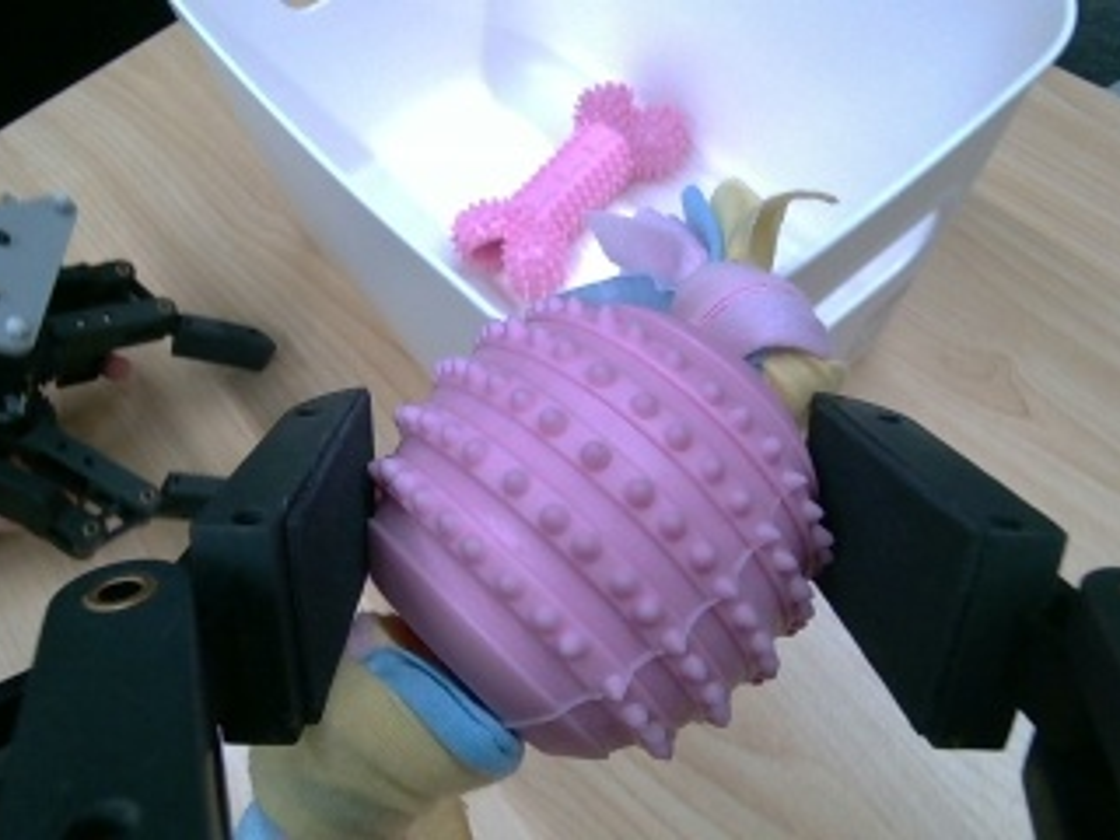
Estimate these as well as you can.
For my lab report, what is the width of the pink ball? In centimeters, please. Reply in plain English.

5.0 cm

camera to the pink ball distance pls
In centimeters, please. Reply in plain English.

About 7.5 cm from the camera.

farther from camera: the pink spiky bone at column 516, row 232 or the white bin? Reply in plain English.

Probably the white bin.

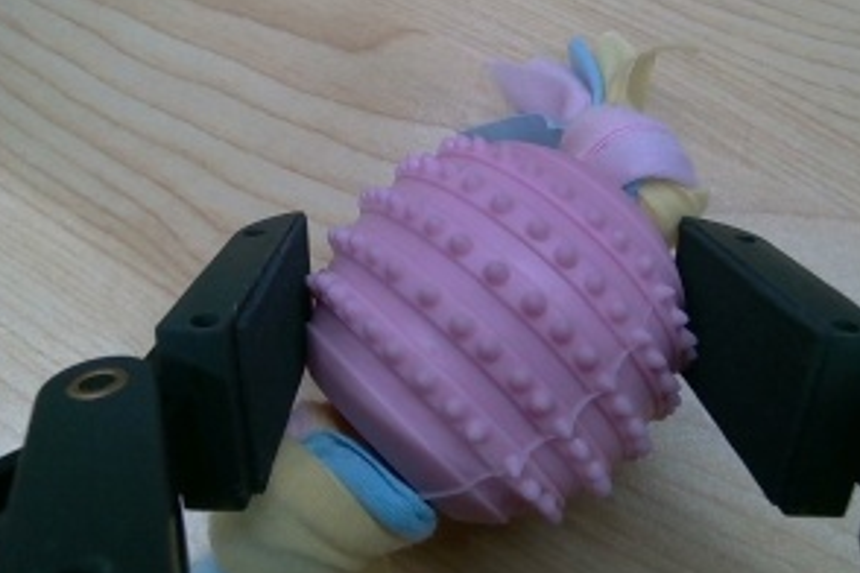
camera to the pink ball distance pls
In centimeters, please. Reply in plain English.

About 7.3 cm from the camera.

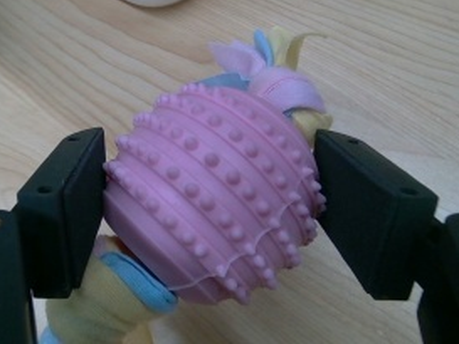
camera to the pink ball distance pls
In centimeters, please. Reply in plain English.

About 7.5 cm from the camera.

